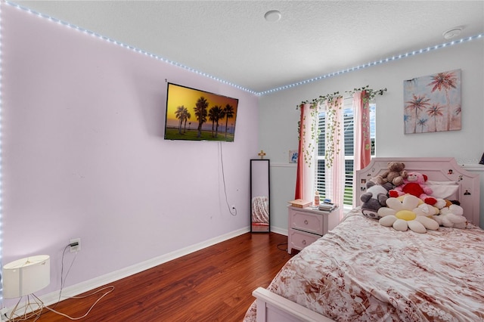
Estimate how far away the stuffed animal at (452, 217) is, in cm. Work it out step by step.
Endpoints: (432, 218), (466, 218)
Physical size ≈ 30.7 cm
Size in the image = 466 - 432 = 34 px
Focal length ≈ 220 px
Depth = focal length · physical size / size in the image = 220 · 30.7 / 34 = 198.6 cm
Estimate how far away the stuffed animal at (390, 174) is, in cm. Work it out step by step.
Endpoints: (377, 177), (406, 177)
Physical size ≈ 32.6 cm
Size in the image = 406 - 377 = 29 px
Depth = focal length · physical size / size in the image = 220 · 32.6 / 29 = 247.3 cm
